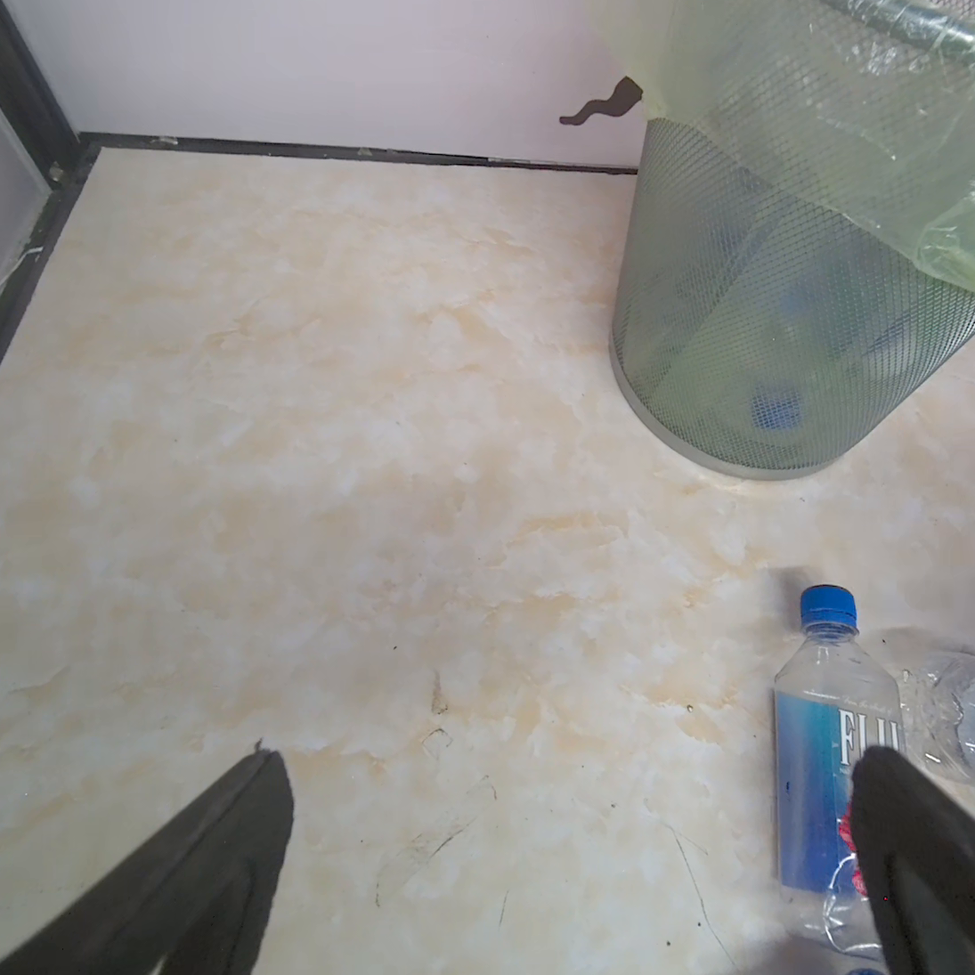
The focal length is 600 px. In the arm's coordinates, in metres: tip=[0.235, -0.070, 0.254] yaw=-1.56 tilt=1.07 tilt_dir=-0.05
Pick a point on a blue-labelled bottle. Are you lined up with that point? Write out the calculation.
Blue-labelled bottle: at (836, 693)
Spot straight below the gripper: (510, 854)
Gap right in the image ≈ 0.164 m
Gap up in the image ≈ 0.063 m
Image right, in the arm's axes = (cos(yaw), sin(yaw)) = (cos(-1.56), sin(-1.56)) = (0.011, -1.000)
Image up, in the arm's axes = (-sin(yaw), cos(yaw)) = (1.000, 0.011)
Move = gap right × image right + gap up × image up = 0.164 × (0.011, -1.000) + 0.063 × (1.000, 0.011) = (0.065, -0.163) m
Target = tip + move = (0.235, -0.070) + (0.065, -0.163) = (0.300, -0.233) m
Distance to move = √(0.065² + (-0.163)²) = 0.175 m
Lined up (within 0.02 m)? 0.175 ≥ 0.02, so no
